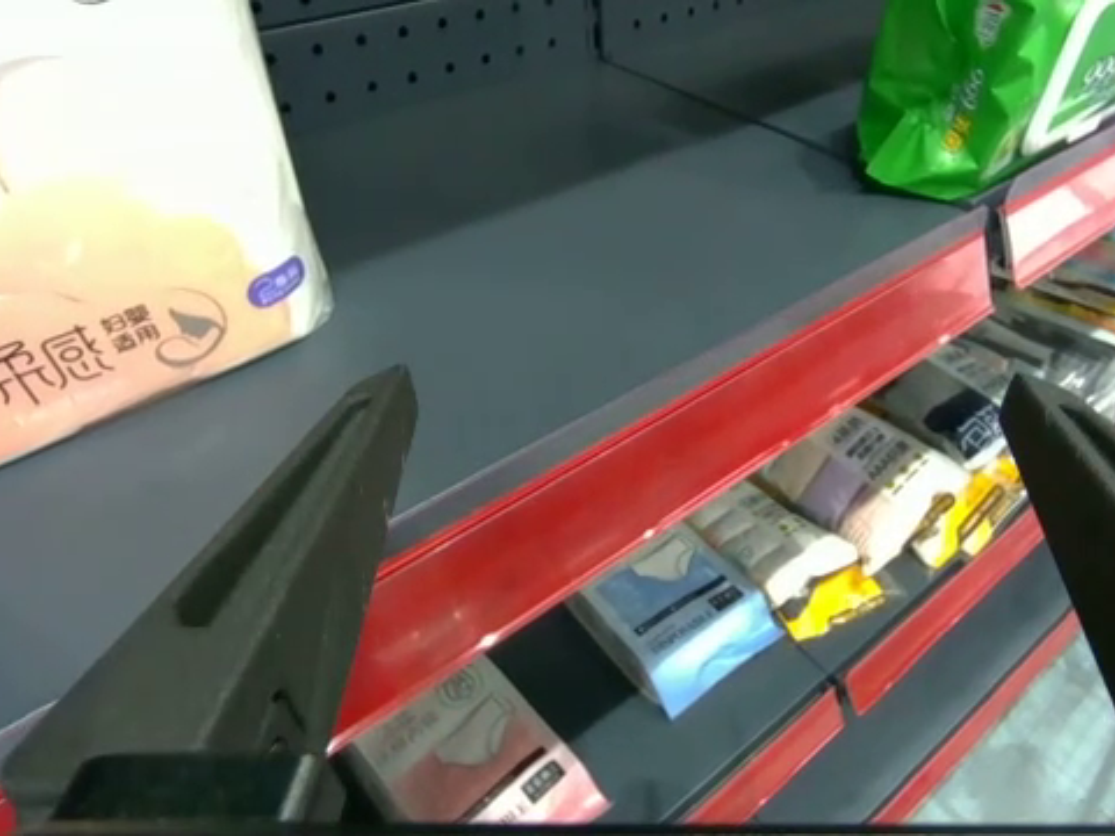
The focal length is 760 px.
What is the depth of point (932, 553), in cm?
71.1
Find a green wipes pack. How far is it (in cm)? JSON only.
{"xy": [1000, 73], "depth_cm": 31.0}
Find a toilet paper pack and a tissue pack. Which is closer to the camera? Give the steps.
Toilet paper pack: pixel (463, 758), depth ≈ 56.0 cm
Tissue pack: pixel (674, 614), depth ≈ 63.0 cm
Depths: 56.0 < 63.0
Closer to the camera: toilet paper pack
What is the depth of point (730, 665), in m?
0.630
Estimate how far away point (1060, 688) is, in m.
1.165
